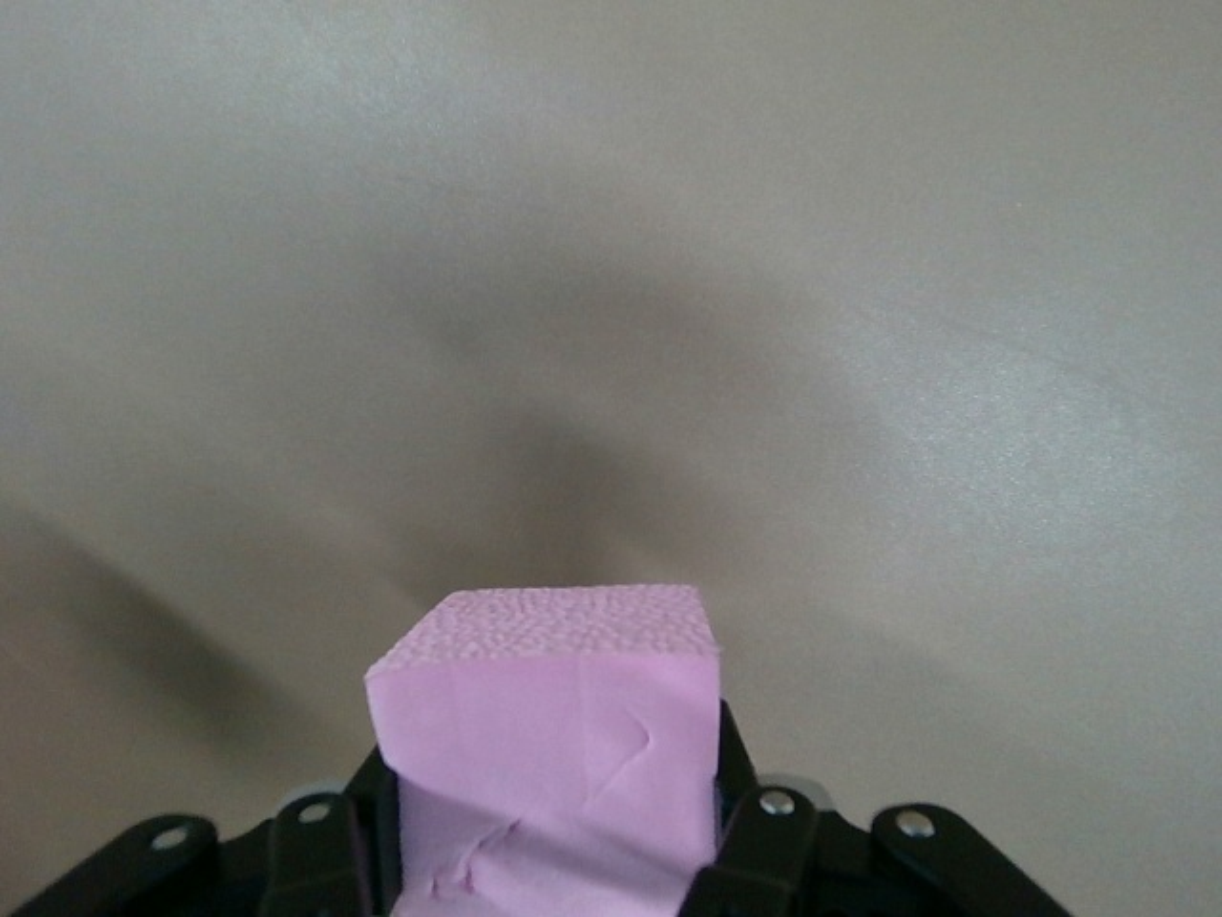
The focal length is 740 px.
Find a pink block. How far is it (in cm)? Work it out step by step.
Pixel: (545, 717)
Endpoints: (382, 750), (716, 750)
Span in pixels = 716 - 382 = 334 px
Real span ≈ 5.7 cm
Depth = focal length * real span / span in pixels = 740 * 5.7 / 334 = 12.6 cm
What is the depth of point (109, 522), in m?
0.307
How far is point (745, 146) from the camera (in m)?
0.238
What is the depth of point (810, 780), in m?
0.263
